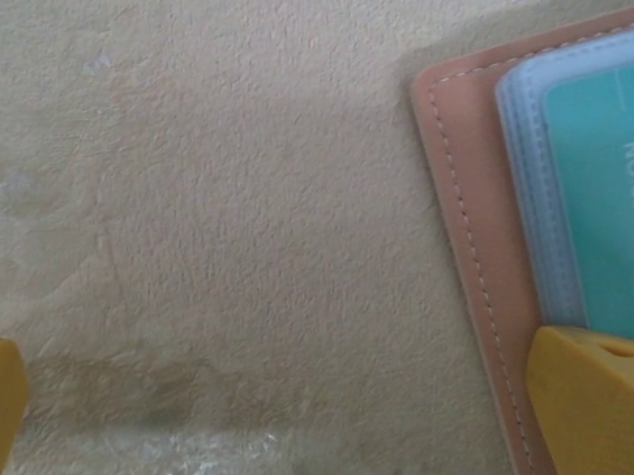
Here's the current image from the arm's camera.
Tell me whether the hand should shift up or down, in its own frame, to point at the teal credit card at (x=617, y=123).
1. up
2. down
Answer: 1
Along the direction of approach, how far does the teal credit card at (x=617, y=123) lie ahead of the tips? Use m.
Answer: 0.009 m
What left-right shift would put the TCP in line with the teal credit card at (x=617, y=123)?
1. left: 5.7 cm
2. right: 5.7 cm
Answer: 2
